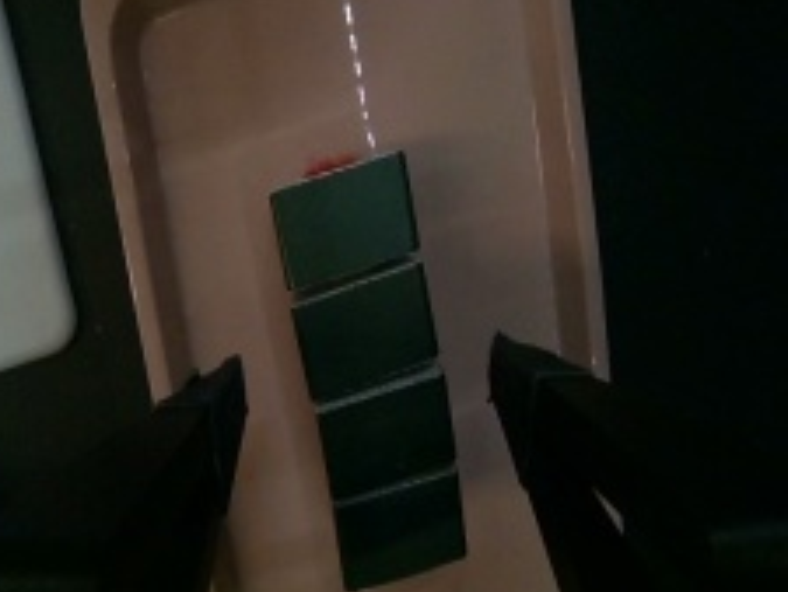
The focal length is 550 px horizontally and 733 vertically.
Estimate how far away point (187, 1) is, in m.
0.171
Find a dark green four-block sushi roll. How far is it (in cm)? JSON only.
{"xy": [365, 373], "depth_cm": 14.9}
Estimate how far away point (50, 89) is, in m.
0.169
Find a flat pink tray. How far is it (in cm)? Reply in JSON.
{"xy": [173, 75], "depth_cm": 17.4}
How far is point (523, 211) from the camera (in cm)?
19.3
